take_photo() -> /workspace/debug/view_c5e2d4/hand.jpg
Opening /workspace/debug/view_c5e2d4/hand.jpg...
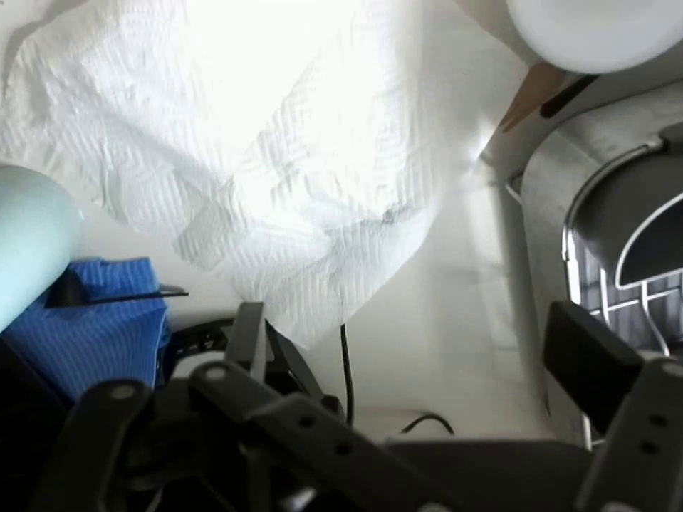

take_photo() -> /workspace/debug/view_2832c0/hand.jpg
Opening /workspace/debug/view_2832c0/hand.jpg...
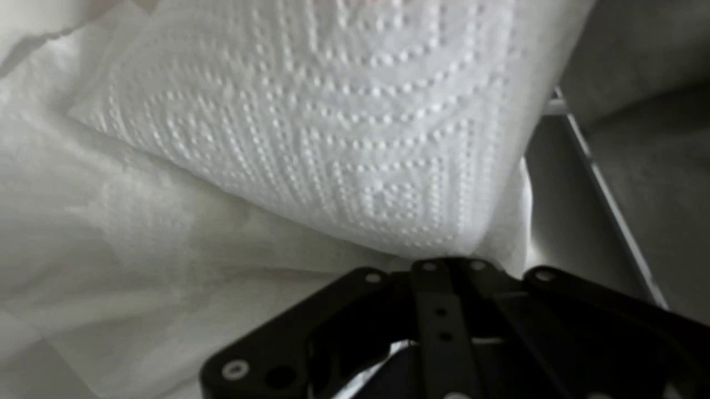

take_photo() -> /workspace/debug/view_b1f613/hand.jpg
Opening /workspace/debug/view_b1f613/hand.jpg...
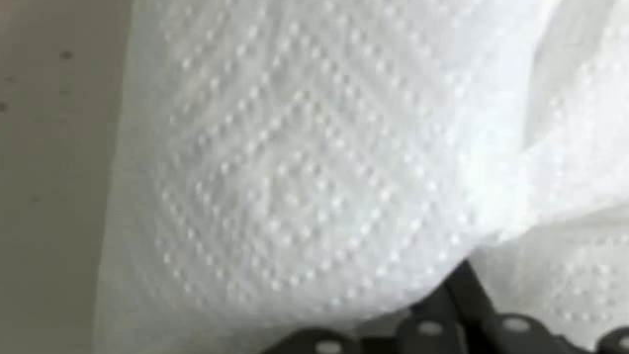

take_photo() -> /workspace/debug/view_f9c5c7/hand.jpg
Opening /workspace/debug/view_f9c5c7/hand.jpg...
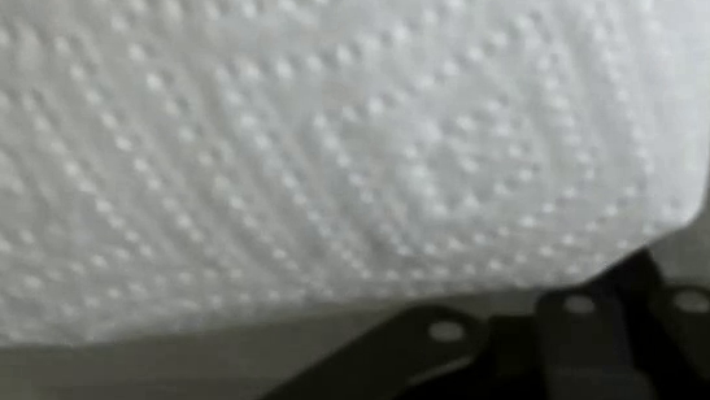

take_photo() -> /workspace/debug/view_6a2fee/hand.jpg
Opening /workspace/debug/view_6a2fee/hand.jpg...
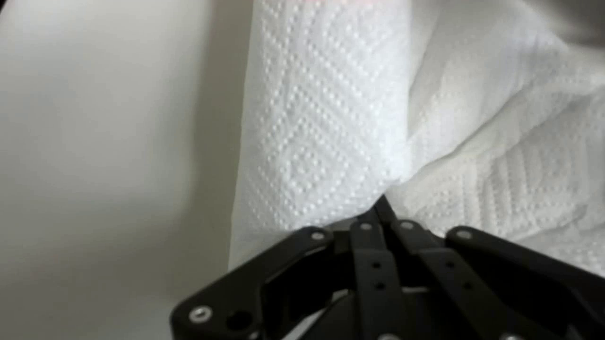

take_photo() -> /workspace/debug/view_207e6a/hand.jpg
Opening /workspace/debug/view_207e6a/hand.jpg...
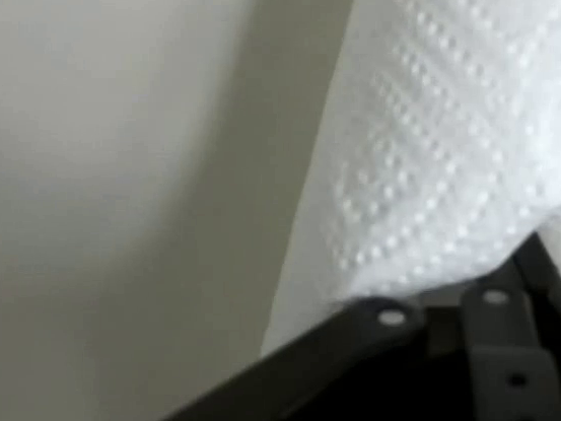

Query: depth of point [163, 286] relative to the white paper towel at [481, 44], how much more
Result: 7.1 centimeters
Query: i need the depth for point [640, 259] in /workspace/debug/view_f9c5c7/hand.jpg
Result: 14.0 centimeters
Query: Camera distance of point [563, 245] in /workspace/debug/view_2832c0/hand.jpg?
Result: 20.1 centimeters
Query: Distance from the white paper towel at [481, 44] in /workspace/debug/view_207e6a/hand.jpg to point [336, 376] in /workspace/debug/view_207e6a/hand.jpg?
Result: 6.1 centimeters
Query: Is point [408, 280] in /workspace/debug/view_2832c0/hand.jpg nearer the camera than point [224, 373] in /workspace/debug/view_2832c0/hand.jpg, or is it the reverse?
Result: Point [224, 373] in /workspace/debug/view_2832c0/hand.jpg
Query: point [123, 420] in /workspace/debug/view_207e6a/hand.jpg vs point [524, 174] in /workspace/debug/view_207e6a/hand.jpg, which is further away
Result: Point [123, 420] in /workspace/debug/view_207e6a/hand.jpg
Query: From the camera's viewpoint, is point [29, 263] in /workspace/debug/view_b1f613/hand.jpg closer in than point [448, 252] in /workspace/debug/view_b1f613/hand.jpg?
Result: No
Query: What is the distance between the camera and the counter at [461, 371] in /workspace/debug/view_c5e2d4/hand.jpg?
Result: 53.5 centimeters
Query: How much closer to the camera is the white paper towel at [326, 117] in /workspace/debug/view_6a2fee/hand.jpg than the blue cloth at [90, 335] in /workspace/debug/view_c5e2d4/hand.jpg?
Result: 32.6 centimeters
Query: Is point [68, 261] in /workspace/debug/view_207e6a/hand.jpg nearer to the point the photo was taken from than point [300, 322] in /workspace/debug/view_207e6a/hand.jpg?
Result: No
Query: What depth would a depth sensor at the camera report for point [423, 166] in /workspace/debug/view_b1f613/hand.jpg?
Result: 12.8 centimeters
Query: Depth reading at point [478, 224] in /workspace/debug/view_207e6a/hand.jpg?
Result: 12.9 centimeters
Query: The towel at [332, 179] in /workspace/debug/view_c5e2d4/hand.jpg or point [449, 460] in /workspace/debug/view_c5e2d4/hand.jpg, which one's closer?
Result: Point [449, 460] in /workspace/debug/view_c5e2d4/hand.jpg
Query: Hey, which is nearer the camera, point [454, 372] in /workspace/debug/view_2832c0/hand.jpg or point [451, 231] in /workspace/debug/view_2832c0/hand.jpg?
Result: Point [454, 372] in /workspace/debug/view_2832c0/hand.jpg
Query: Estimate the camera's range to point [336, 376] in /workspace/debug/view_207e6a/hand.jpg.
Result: 10.6 centimeters
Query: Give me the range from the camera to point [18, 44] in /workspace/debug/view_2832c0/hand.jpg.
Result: 12.2 centimeters
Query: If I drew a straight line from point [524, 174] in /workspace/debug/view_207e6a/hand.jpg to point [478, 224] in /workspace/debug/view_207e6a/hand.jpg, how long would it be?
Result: 1.2 centimeters
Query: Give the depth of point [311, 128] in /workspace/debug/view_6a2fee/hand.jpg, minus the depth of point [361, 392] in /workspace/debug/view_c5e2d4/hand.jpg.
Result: -41.1 centimeters
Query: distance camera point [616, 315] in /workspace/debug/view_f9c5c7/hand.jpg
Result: 12.5 centimeters
